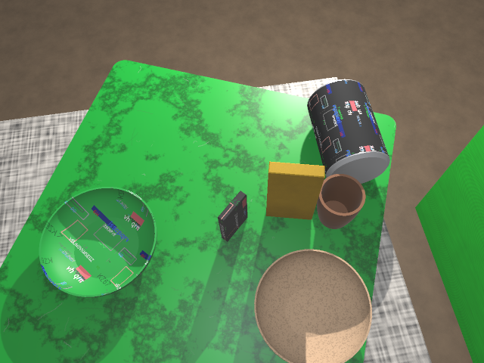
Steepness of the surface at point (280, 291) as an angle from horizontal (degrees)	32
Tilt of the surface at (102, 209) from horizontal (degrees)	34
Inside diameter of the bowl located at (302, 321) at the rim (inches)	4.4
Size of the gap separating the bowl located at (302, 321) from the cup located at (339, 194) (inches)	1.4
